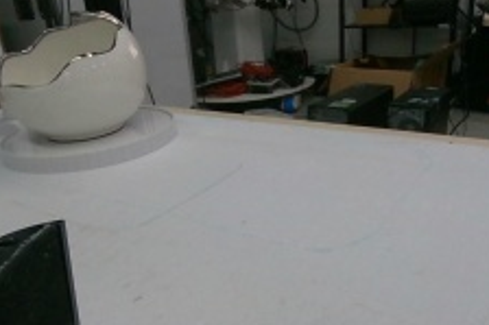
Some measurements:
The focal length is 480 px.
Question: How wide must the gripper open to fit around the white bowl located at <70, 83>, in millimetres?
Answer: I'd put it at 134 mm.

